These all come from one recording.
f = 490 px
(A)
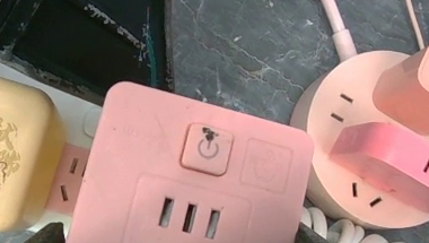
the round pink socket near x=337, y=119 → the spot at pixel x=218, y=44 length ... 0.083 meters.
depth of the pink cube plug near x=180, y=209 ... 0.125 meters.
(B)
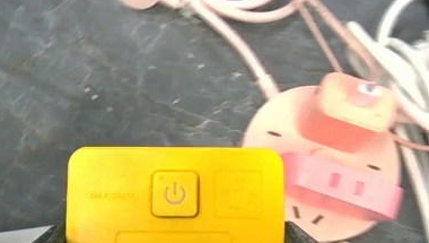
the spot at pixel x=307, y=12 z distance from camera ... 0.379 meters.
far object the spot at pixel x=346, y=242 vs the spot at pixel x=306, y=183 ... The spot at pixel x=346, y=242.
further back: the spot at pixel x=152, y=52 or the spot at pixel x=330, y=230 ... The spot at pixel x=152, y=52.
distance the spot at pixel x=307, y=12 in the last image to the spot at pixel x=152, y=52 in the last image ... 0.120 meters.
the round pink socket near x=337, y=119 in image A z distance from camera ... 0.273 meters.
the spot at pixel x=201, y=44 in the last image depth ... 0.358 meters.
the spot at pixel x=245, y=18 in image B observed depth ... 0.350 meters.
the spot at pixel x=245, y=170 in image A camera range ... 0.129 meters.
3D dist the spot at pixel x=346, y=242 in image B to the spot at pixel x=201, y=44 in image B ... 0.169 meters.
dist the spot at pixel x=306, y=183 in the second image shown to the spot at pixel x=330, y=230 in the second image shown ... 0.066 meters.
